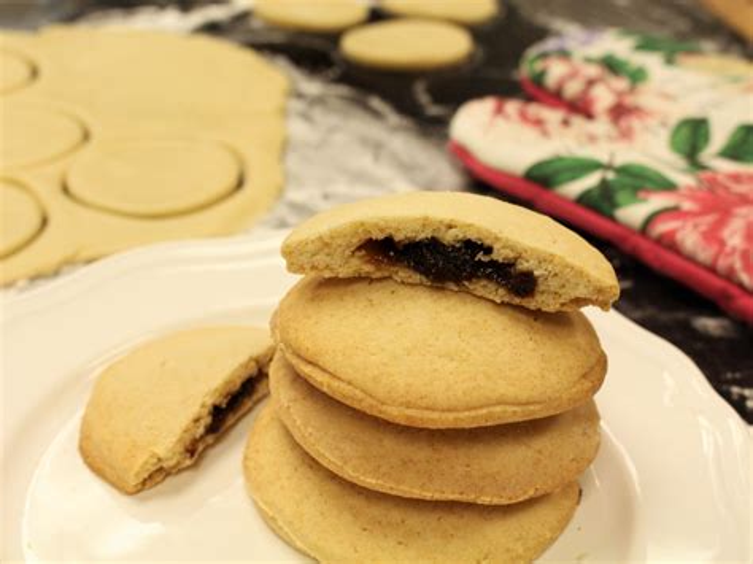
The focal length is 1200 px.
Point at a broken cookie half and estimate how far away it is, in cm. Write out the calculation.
Pixel: (455, 250)
Edge pixels: (293, 231), (613, 272)
Size in pixels = sqrt((613 - 293)**2 + (272 - 231)**2) = 323 px
True size ~ 7.2 cm
Distance from the camera = focal length * true size / size in pixels = 1200 * 7.2 / 323 = 26.7 cm
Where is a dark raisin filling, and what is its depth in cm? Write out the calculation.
Pixel: (451, 262)
Edge pixels: (361, 245), (534, 280)
Size in pixels = sqrt((534 - 361)**2 + (280 - 245)**2) = 177 px
True size ~ 4.0 cm
Distance from the camera = focal length * true size / size in pixels = 1200 * 4.0 / 177 = 27.1 cm
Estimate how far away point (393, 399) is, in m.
0.258
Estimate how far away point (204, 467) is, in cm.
30.2
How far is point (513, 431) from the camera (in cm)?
27.8
